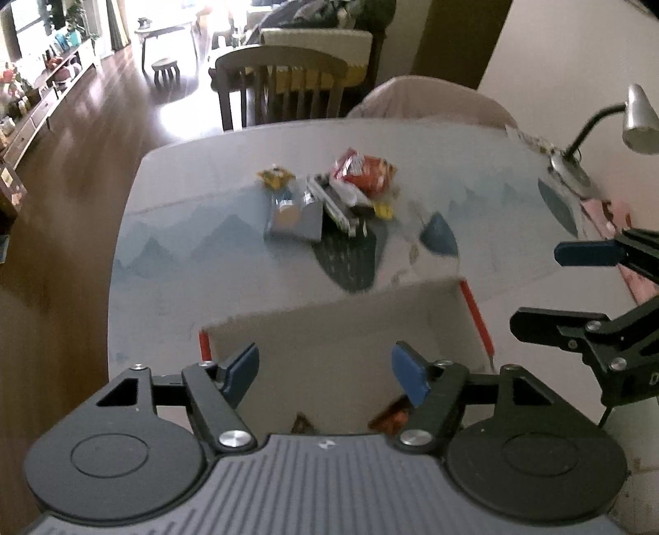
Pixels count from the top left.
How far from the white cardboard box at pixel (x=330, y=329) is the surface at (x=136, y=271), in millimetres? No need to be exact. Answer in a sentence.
Measured in 3D, the distance from the surface at (x=136, y=271) to the white cardboard box at pixel (x=330, y=329) is 294 millimeters.
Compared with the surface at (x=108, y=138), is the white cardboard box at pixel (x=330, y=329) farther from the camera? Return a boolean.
false
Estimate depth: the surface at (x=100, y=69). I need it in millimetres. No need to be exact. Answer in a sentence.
The depth at the surface at (x=100, y=69) is 2443 millimeters.
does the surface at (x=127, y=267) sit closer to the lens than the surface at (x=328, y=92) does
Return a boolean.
true
